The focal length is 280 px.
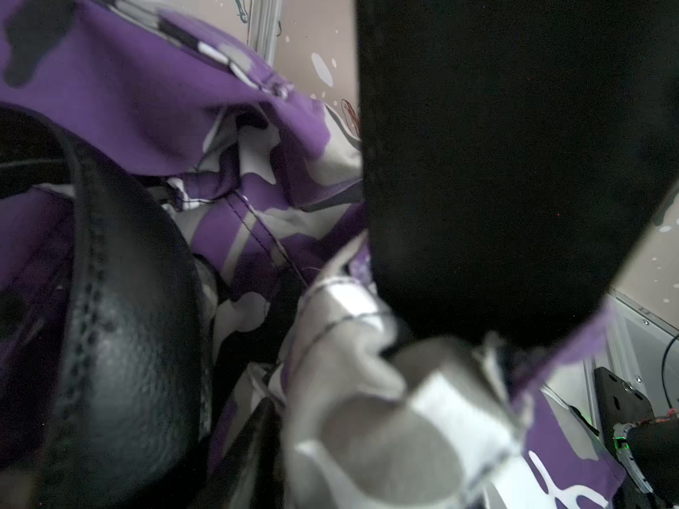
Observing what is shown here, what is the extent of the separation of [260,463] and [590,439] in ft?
1.277

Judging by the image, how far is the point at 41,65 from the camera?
3.42 inches

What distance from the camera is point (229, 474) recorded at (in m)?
0.065

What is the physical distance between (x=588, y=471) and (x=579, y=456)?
0.038 feet

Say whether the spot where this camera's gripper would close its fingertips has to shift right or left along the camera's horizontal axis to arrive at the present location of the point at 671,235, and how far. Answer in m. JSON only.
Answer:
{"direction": "right", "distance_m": 0.511}

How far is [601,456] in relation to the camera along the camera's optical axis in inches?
11.86

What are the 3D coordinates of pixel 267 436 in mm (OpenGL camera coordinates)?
(-20, -48, -82)

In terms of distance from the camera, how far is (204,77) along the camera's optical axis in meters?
0.088

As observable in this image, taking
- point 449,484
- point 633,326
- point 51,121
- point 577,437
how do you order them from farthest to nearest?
point 633,326
point 577,437
point 51,121
point 449,484

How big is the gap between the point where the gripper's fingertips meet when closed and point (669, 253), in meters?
0.639

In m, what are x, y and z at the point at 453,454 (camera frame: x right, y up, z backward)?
(0.019, -0.032, -0.049)

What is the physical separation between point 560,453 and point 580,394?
0.344 feet

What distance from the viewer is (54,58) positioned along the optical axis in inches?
3.42

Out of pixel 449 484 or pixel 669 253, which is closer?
pixel 449 484

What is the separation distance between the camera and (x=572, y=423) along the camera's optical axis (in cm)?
31.1

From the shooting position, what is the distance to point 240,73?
0.090m

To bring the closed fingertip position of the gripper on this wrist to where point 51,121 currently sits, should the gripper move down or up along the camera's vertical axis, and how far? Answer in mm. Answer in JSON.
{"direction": "up", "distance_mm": 84}

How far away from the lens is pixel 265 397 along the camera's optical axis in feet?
0.317

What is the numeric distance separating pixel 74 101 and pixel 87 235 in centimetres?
5.6

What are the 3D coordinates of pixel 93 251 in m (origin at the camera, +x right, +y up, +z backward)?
(-0.060, 0.001, -0.069)

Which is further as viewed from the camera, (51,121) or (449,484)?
(51,121)

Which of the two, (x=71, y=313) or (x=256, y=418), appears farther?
(x=256, y=418)

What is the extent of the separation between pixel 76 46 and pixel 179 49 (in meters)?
0.033

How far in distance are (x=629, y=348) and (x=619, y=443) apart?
0.654ft

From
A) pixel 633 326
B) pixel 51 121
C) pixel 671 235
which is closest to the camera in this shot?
pixel 51 121

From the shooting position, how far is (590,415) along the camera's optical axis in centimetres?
33.7

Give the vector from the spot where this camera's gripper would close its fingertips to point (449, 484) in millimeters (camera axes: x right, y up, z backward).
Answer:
(20, 13, 48)
